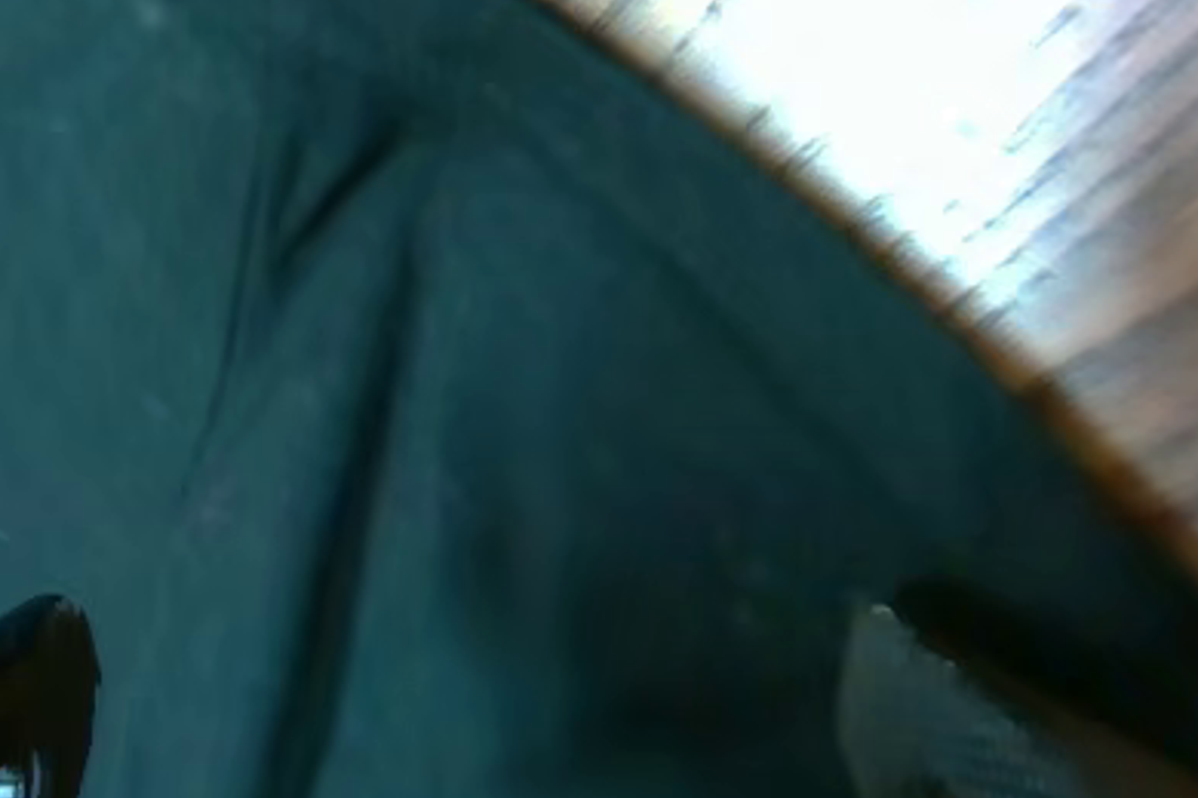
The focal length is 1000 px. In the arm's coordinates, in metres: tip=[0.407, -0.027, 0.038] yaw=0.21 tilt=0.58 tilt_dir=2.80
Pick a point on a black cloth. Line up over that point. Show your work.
Black cloth: at (207, 296)
Where the gripper would land: (625, 513)
Offset right in the image ≈ -0.077 m
Offset up in the image ≈ 0.023 m
Image right, in the arm's axes = (cos(yaw), sin(yaw)) = (cos(0.21), sin(0.21)) = (0.978, 0.208)
Image up, in the arm's axes = (-sin(yaw), cos(yaw)) = (-0.208, 0.978)
Move = offset right · image right + offset up · image up = -0.077 · (0.978, 0.208) + 0.023 · (-0.208, 0.978) = (-0.080, 0.006) m
New position = tip + move = (0.407, -0.027) + (-0.080, 0.006) = (0.327, -0.021) m
Distance to move = √((-0.080)² + 0.006²) = 0.080 m
Lined up before moving (within 0.02 m)? 0.080 ≥ 0.02, so no
